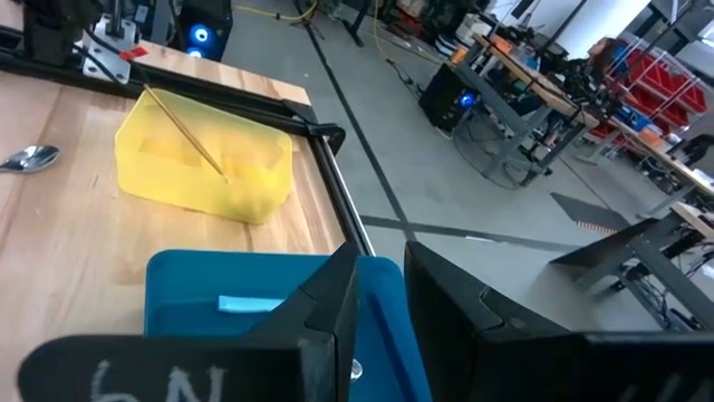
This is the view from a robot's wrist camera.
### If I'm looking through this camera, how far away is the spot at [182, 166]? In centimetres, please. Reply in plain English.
The spot at [182, 166] sits 37.9 centimetres from the camera.

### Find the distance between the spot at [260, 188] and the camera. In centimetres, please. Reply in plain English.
Looking through the camera, the spot at [260, 188] is about 41.5 centimetres away.

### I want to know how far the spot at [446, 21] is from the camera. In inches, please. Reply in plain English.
Along the camera's viewing axis, the spot at [446, 21] is 208.8 inches out.

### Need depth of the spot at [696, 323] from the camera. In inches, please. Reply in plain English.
Measured from the camera, the spot at [696, 323] is 91.4 inches away.

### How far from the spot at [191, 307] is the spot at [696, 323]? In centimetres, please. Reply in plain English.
The 3D distance between the spot at [696, 323] and the spot at [191, 307] comes to 316.3 centimetres.

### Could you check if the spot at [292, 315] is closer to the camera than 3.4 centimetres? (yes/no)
no

